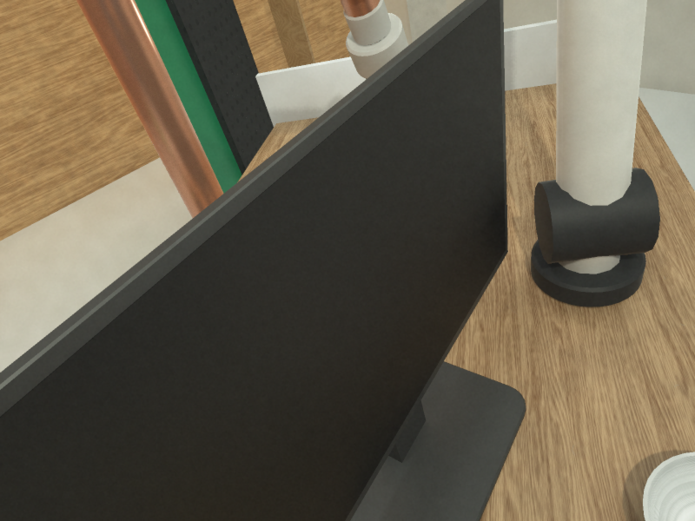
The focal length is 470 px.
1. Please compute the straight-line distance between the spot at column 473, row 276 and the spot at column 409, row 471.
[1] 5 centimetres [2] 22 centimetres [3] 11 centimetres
[2] 22 centimetres
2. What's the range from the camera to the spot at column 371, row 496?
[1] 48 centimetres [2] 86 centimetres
[1] 48 centimetres
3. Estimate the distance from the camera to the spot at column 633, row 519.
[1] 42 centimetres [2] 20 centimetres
[1] 42 centimetres
